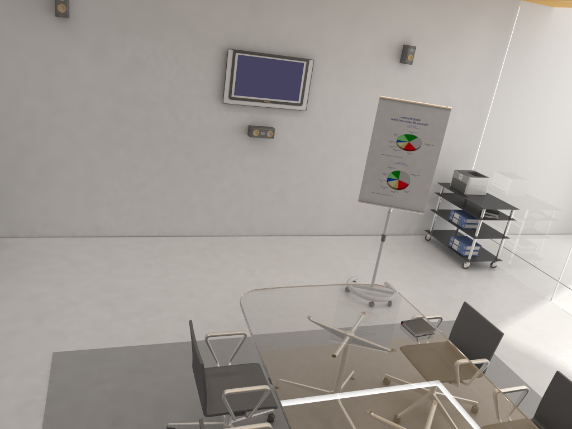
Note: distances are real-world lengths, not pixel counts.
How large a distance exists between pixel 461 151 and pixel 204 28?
12.7 ft

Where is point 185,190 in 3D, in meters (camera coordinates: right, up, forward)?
(-1.19, 0.28, 5.85)

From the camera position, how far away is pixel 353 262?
606 cm

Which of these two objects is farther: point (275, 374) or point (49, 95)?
point (49, 95)

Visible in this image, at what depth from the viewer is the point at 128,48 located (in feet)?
16.6

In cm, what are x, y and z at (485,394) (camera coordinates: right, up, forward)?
(118, -107, 293)

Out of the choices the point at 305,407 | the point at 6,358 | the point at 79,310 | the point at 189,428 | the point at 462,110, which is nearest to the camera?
the point at 305,407

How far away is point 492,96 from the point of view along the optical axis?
22.1ft

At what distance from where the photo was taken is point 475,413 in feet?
9.08

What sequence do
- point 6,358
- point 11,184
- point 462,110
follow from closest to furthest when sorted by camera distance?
1. point 6,358
2. point 11,184
3. point 462,110

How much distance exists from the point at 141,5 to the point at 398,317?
3876 millimetres

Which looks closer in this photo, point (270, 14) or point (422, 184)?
point (422, 184)

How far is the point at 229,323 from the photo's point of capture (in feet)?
14.8

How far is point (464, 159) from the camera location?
23.0 feet

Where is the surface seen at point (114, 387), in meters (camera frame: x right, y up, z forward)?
(-1.23, -1.24, 3.54)

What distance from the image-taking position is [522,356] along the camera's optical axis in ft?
15.3

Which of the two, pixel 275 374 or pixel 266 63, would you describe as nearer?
pixel 275 374

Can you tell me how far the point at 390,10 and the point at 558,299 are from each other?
3884 millimetres

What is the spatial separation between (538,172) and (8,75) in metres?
5.95

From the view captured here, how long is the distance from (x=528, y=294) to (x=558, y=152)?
1703 mm

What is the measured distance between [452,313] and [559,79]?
303cm

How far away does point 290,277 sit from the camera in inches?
215

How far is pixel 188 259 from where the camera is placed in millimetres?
5528
